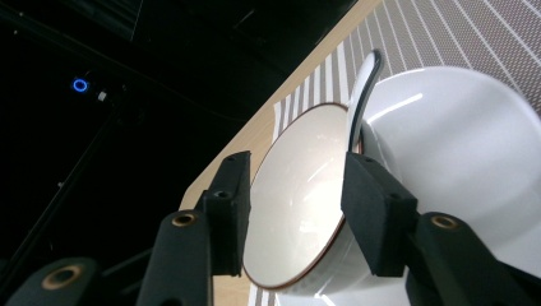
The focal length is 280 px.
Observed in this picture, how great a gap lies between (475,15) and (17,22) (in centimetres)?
165.5

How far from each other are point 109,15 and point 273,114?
212.2 centimetres

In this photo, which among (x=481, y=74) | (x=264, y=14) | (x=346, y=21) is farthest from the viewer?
(x=264, y=14)

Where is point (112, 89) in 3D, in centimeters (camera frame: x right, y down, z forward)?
(-81.7, -32.8, 143.5)

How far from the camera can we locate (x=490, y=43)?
0.571ft

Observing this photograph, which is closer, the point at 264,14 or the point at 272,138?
the point at 272,138

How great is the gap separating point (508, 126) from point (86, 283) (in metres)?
0.173

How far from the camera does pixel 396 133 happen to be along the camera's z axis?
203 mm

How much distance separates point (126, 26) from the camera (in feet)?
6.645

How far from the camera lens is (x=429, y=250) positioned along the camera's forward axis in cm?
6.0

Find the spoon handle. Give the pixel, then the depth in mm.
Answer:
[364, 89], 118 mm

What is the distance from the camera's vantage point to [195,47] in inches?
57.60

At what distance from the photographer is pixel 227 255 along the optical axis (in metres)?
0.075

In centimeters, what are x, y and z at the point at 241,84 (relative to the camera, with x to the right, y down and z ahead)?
(-16.0, -38.6, 157.3)

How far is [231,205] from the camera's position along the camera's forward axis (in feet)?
0.235

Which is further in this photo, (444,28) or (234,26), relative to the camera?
(234,26)

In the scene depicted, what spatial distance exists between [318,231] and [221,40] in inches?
57.17

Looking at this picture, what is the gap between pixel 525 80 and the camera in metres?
0.146

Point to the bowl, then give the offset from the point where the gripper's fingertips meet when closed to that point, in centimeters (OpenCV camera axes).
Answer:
(294,249), offset (0.7, 5.8, 7.4)
